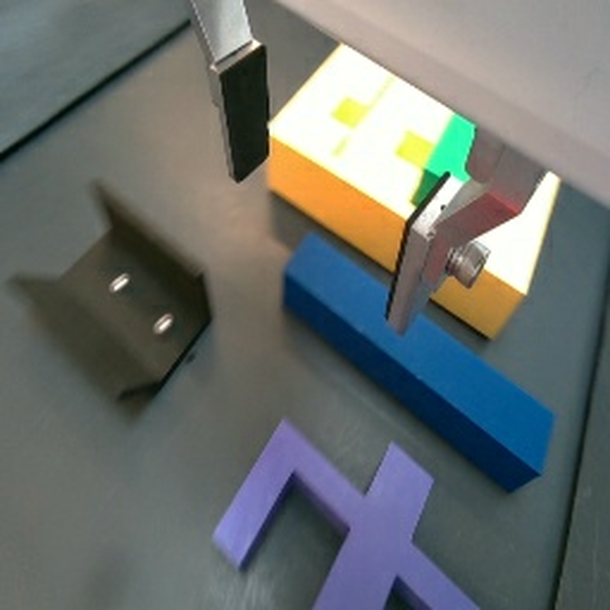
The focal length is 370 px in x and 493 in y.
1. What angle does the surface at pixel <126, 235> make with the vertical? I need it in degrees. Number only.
4
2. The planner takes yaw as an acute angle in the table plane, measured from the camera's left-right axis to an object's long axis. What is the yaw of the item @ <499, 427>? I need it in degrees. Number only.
35
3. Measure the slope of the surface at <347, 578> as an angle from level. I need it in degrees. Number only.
0
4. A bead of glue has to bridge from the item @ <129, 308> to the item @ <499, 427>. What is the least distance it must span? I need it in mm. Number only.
58
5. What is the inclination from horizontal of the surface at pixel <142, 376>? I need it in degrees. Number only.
51
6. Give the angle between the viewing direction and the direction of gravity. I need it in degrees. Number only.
34
